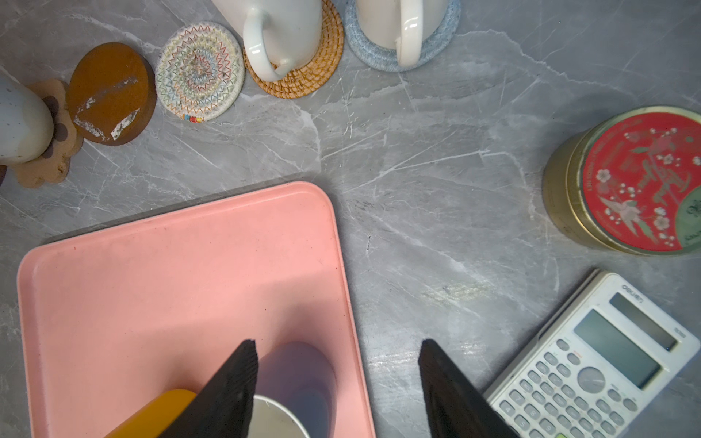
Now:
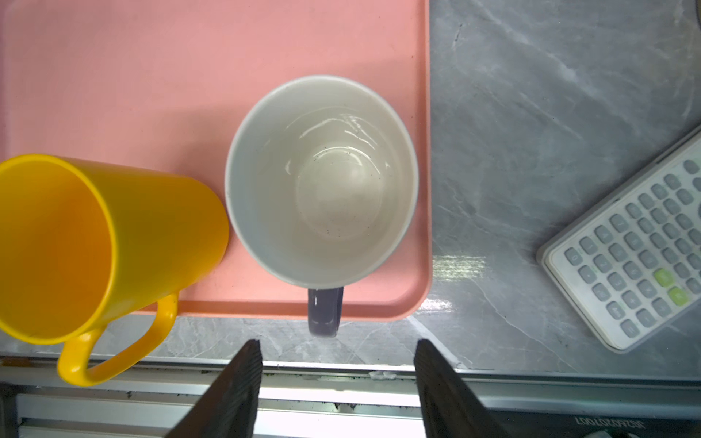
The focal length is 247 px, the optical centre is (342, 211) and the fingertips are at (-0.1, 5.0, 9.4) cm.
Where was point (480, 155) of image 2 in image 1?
[403, 338]
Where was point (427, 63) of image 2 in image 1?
[343, 274]
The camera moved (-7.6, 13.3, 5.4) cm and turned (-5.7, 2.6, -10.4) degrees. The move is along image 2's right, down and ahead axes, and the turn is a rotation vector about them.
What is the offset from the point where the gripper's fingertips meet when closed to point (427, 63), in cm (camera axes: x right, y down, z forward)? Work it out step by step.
Same point in image 1: (343, 274)
Lens distortion: small, but non-square pixels can throw off triangulation
Estimated depth ≈ 17.3 cm
Right of the camera ≈ 6.0 cm
Down from the camera ≈ -9.8 cm
From the fingertips = (right, down, depth) − fingertips = (6.0, -9.8, 17.3) − (-0.1, 5.0, 9.4) = (6.1, -14.8, 7.9) cm
Between the fingers? no
